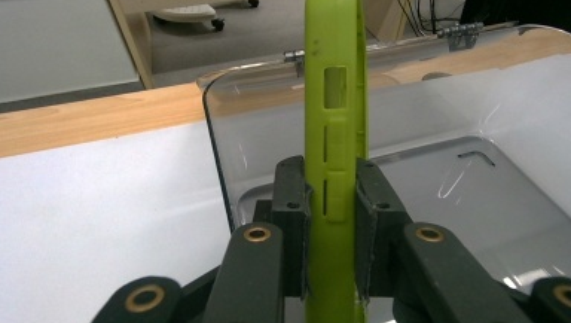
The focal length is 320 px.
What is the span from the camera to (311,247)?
93mm

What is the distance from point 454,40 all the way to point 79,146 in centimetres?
30.0

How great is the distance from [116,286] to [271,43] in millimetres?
1639

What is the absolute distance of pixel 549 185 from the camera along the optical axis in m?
0.24

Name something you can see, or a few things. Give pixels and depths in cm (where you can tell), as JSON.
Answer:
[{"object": "clear grey plastic box", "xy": [495, 194]}, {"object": "lime-green phone case", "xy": [336, 136], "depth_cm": 9.1}]

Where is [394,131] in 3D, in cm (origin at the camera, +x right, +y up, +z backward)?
(9.6, 2.6, -28.1)

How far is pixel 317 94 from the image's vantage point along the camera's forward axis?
91mm

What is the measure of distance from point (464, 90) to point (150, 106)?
326 millimetres

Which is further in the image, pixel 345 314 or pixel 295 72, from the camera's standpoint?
pixel 295 72

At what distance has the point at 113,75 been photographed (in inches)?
51.35

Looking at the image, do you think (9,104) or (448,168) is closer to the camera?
(448,168)

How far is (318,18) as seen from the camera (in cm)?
9.2

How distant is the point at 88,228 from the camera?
0.22 meters

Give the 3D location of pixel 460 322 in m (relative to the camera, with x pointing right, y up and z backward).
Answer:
(0.026, -0.024, -0.047)

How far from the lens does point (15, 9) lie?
3.440ft

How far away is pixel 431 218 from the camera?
222 mm

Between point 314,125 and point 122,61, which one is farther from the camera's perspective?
point 122,61
